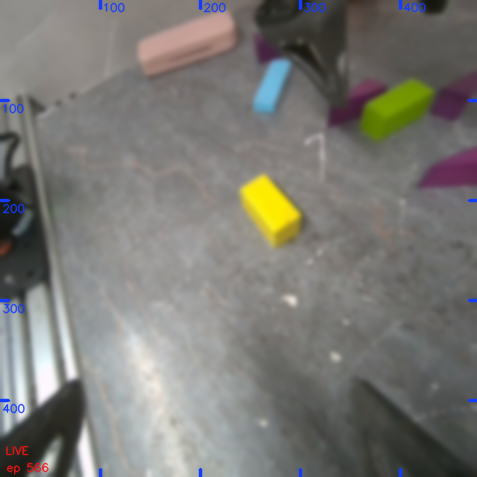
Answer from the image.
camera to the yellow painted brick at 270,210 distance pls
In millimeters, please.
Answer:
244
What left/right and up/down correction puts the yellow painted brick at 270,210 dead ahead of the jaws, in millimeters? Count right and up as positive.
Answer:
42, 0
